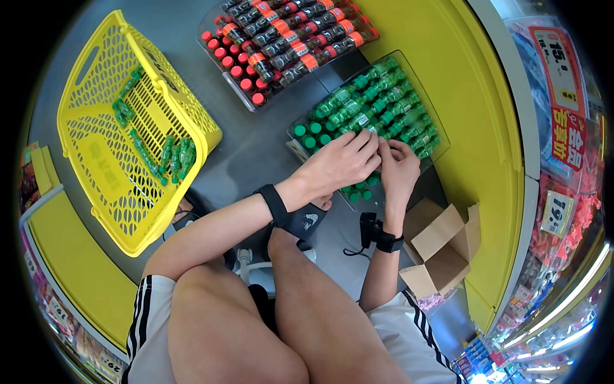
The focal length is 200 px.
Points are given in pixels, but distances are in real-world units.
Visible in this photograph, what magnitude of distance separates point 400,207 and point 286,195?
0.625ft

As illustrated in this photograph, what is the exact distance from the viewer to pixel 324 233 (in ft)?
1.966

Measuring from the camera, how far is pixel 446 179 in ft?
1.637

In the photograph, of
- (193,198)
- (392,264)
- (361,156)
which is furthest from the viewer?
(193,198)

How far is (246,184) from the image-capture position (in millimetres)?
486

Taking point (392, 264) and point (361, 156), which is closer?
point (361, 156)

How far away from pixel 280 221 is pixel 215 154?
0.302m

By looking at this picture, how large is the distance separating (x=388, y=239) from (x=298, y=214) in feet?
0.721

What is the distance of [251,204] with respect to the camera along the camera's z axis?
0.265 meters

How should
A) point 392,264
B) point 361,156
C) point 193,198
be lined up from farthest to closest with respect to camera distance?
point 193,198
point 392,264
point 361,156

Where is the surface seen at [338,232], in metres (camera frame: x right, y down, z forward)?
(0.062, 0.099, 0.591)

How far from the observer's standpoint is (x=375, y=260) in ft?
1.188

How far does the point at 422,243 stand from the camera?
0.434 metres

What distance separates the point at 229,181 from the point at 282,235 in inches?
7.92

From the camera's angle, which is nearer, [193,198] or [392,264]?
[392,264]

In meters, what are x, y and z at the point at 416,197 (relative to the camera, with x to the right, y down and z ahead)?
(0.331, -0.007, 0.600)

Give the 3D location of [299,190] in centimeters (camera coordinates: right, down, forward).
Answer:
(-2.8, -1.4, 30.0)

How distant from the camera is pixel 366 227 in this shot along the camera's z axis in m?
0.372

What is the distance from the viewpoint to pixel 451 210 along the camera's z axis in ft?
1.383

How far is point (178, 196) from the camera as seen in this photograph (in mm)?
228

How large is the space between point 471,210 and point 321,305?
0.450m

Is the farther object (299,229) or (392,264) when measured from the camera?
(299,229)

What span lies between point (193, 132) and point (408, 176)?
0.339 meters
